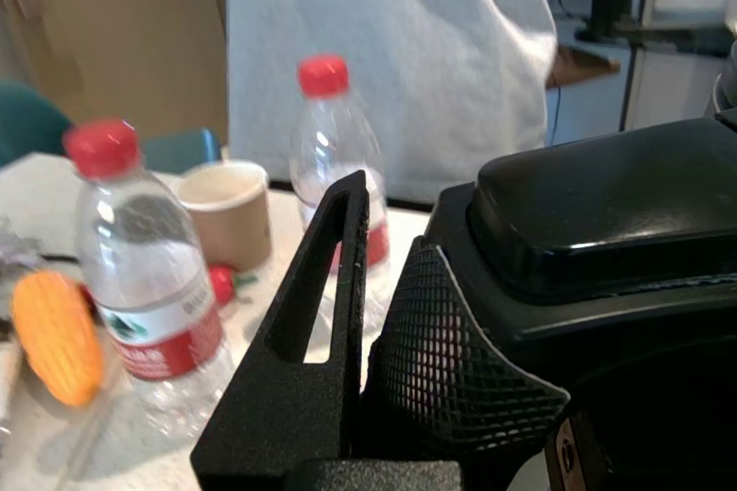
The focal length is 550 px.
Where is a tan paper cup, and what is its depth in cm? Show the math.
Location: (223, 186)
Edge pixels: (221, 161), (225, 264)
Apparent span = sqrt((225 - 221)^2 + (264 - 161)^2) = 103 px
Actual span ≈ 9.8 cm
Distance from the camera = focal length * actual span / apparent span = 550 * 9.8 / 103 = 52.3 cm
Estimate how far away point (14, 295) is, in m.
0.437
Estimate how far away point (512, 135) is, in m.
0.631
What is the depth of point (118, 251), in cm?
28.9
